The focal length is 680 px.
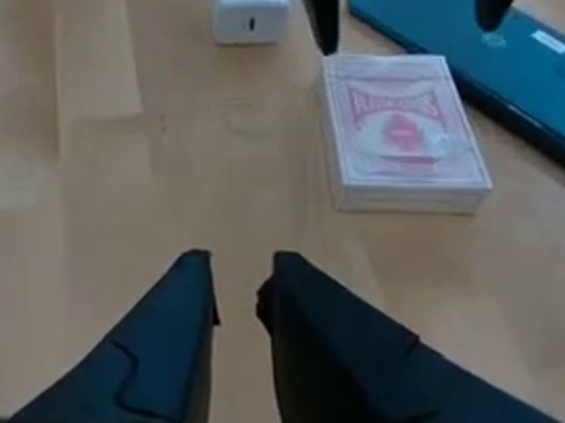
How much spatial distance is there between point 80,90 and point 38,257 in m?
0.107

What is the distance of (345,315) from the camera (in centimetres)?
8.5

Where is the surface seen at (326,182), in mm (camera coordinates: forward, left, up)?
(331, -20, 14)

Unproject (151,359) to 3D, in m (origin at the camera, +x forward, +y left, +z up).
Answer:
(0.070, 0.014, -0.015)

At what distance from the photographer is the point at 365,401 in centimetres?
6.7

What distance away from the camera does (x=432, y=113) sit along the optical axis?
13.47 inches

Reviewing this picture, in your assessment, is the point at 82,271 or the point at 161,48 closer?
the point at 82,271

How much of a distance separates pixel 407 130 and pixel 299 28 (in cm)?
11.2

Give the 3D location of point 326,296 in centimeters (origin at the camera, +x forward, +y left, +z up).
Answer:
(9.1, -0.5, -1.1)

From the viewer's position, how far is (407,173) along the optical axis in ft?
1.038

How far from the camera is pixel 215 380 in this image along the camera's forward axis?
26.1cm

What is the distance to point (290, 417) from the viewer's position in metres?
0.095

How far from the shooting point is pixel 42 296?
270mm

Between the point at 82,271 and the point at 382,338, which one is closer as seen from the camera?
the point at 382,338

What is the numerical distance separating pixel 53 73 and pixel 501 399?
1.089 ft

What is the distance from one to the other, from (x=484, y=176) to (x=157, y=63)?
0.582 feet

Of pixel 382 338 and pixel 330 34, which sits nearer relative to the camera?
pixel 382 338

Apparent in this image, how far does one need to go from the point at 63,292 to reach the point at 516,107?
0.245 m

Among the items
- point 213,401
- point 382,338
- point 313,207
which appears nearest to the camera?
point 382,338

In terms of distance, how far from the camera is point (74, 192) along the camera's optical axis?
305 millimetres

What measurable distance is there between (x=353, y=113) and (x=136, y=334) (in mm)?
270

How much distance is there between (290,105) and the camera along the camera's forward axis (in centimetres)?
36.1

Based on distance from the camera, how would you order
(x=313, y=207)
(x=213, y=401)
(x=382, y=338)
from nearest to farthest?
1. (x=382, y=338)
2. (x=213, y=401)
3. (x=313, y=207)
